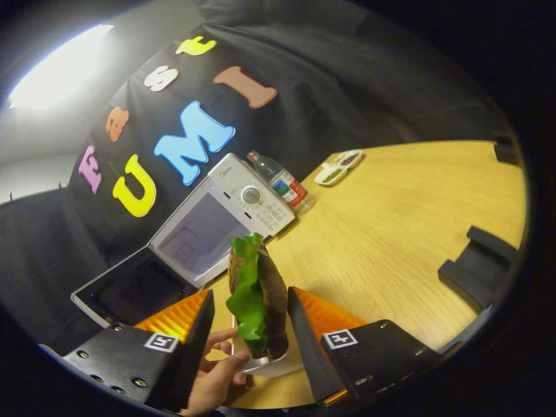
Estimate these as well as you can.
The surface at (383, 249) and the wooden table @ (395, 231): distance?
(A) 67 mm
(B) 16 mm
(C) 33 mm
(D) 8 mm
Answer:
(C)
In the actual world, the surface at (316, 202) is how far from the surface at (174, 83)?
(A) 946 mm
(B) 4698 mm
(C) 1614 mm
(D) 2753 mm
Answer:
(A)
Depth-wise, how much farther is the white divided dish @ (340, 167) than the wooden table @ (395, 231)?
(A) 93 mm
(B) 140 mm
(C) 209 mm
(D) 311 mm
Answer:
(D)
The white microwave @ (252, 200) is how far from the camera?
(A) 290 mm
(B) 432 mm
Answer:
(B)
